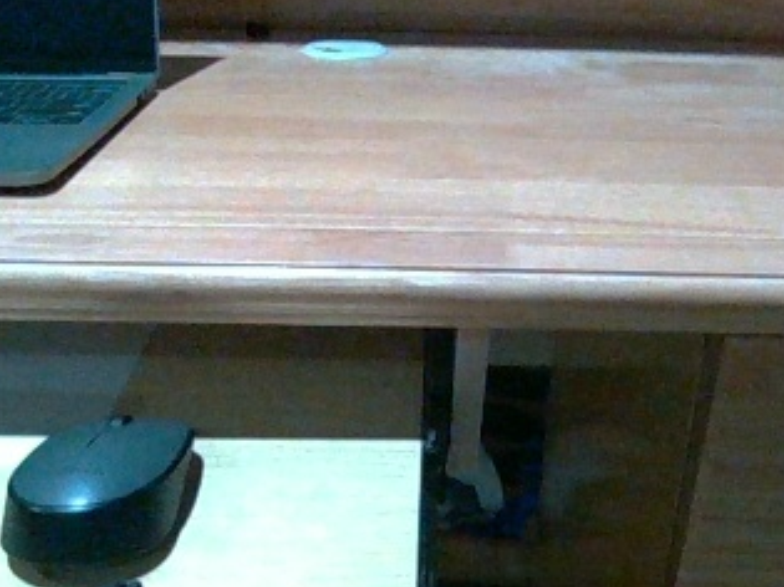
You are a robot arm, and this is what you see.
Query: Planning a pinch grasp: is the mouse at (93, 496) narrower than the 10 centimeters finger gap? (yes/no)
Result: yes
